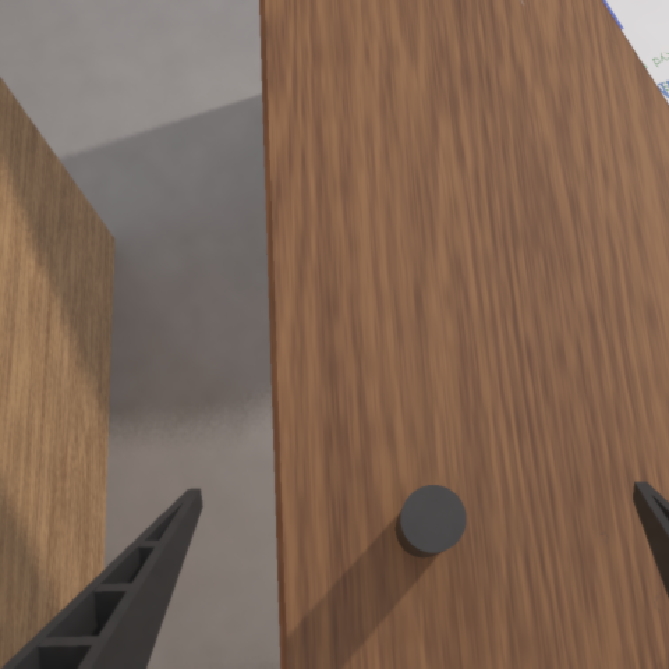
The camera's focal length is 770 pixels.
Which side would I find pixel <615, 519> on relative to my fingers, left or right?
Right
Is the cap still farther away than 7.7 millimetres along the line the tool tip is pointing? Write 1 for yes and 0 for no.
1
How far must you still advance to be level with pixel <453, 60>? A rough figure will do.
Approximately 143 millimetres
